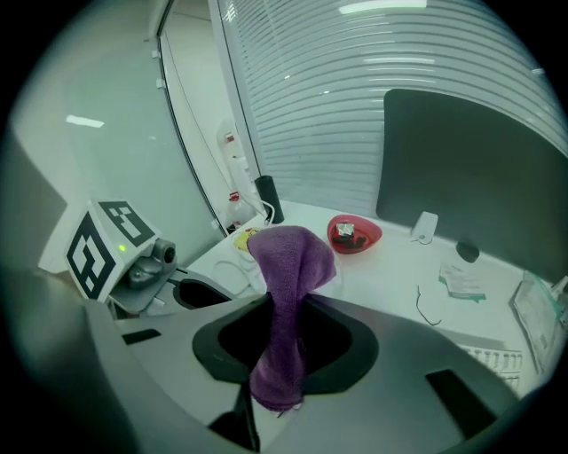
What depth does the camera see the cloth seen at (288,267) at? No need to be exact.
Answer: Roughly 102 millimeters
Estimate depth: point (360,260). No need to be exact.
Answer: Roughly 209 millimeters
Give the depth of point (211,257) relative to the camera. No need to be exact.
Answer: Roughly 294 millimeters
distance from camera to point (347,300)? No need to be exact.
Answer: Roughly 163 millimeters
